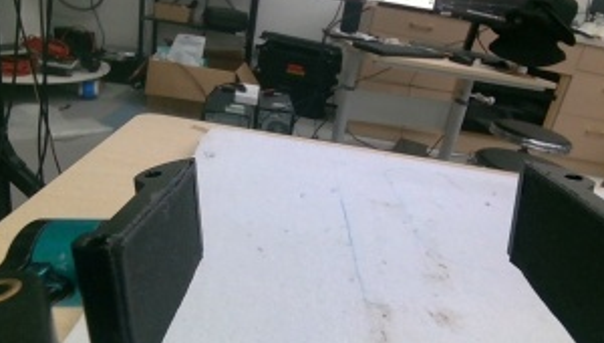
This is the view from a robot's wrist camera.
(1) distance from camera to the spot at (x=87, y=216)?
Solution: About 30 centimetres
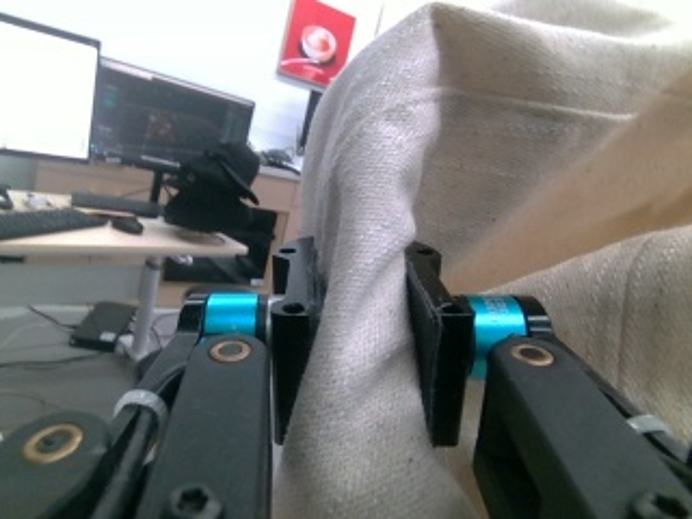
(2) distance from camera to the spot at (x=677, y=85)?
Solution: About 16 centimetres
